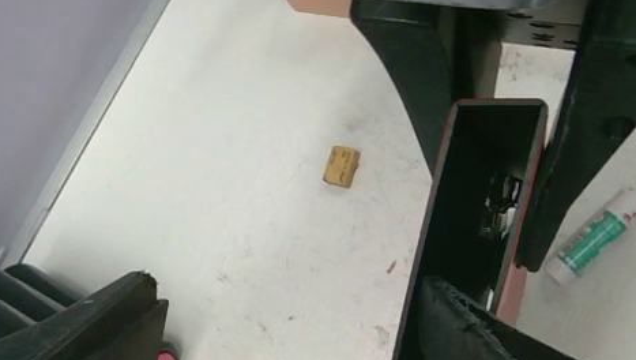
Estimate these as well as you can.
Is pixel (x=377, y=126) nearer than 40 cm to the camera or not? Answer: no
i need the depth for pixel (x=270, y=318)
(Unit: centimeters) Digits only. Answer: 50.9
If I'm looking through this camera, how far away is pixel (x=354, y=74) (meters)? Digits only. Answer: 0.535
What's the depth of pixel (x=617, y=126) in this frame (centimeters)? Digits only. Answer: 15.6
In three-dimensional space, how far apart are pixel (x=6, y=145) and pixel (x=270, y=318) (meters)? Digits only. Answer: 0.336
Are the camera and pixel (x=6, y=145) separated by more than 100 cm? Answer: no
